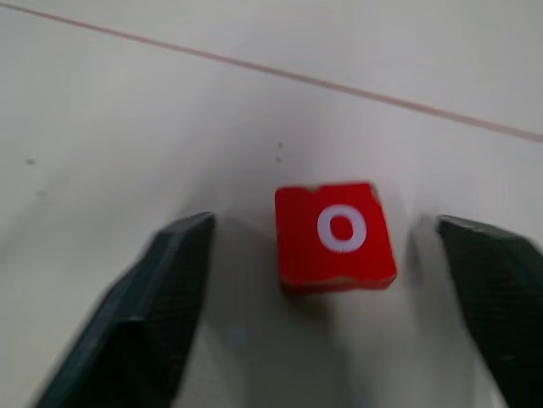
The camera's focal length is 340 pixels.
[request] How far away does the point at <271, 315> sit from the point where this was shot?
[reply] 3.7 in
[request] i need the depth for the point at <457, 311>
[reply] 3.6 in
[request] Under 2.1 in from the camera, the point at <335, 332>? Return a boolean.
[reply] False
